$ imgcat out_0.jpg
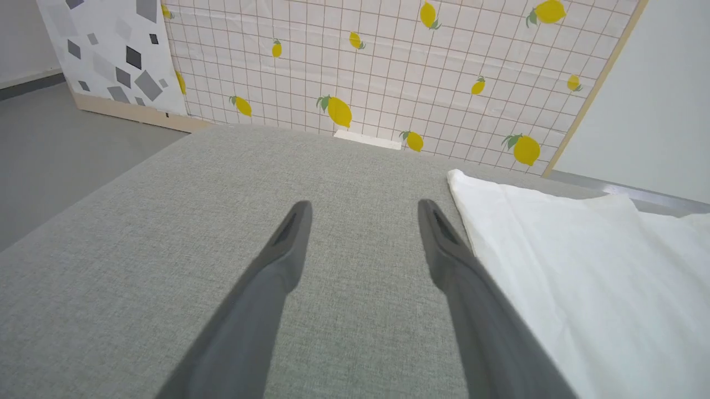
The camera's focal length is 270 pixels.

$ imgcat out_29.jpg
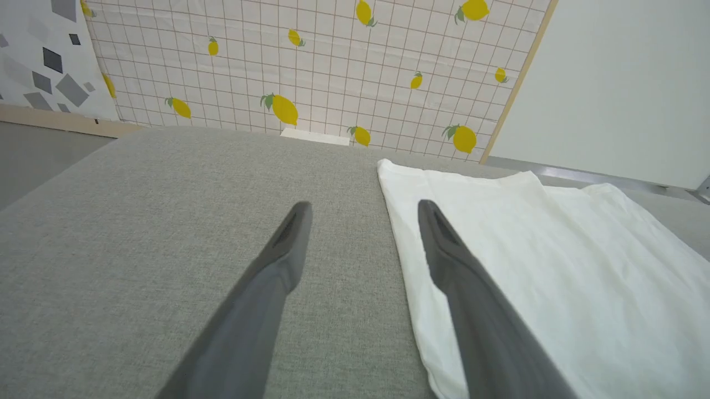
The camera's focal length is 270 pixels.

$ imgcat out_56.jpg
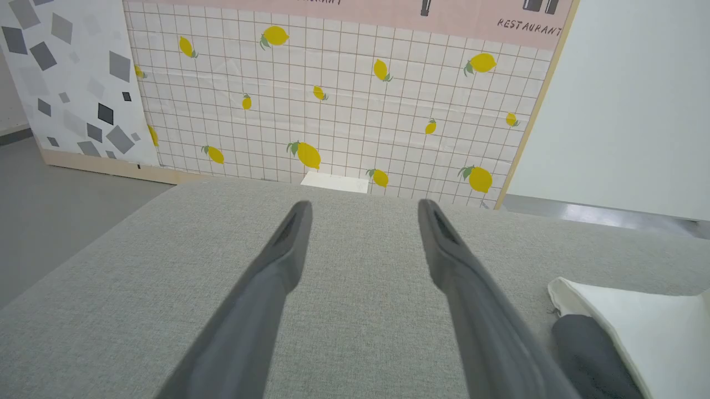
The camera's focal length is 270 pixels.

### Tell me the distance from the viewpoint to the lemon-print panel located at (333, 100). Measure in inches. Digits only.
33.9

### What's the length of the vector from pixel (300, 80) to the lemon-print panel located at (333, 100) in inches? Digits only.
4.5

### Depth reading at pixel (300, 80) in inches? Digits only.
33.2

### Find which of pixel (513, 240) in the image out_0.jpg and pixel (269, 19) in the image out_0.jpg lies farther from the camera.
pixel (269, 19) in the image out_0.jpg

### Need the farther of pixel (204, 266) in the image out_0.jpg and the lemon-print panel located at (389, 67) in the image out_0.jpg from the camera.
lemon-print panel located at (389, 67) in the image out_0.jpg

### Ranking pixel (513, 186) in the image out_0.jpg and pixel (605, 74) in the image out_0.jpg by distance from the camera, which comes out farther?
pixel (605, 74) in the image out_0.jpg

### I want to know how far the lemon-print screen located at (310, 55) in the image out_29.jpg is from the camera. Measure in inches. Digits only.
30.9

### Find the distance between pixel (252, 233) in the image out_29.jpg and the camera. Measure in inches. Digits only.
9.2

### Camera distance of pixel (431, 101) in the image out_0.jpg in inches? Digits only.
32.1

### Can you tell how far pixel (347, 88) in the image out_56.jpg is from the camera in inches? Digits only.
33.1

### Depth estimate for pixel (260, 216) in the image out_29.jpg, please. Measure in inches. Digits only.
9.8

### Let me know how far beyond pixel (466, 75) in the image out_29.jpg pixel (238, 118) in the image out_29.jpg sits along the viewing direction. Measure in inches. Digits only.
4.8

